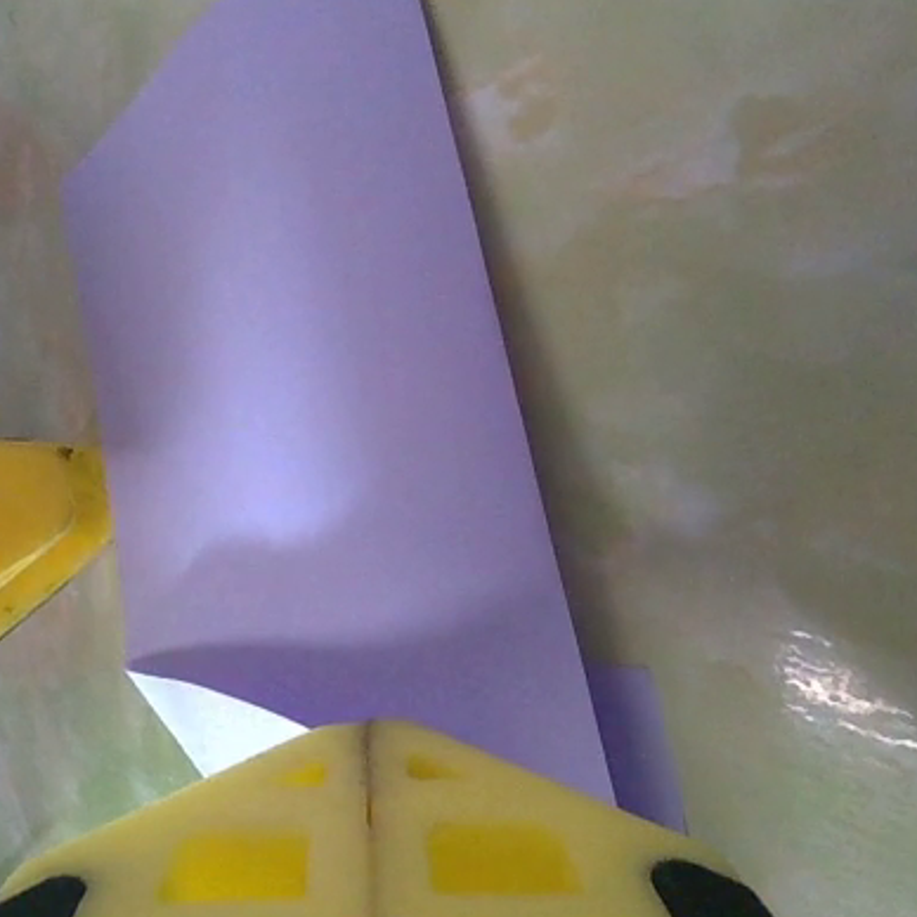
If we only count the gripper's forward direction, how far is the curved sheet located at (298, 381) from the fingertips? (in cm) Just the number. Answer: 6.1
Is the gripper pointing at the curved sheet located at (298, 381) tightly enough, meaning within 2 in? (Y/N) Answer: Y.
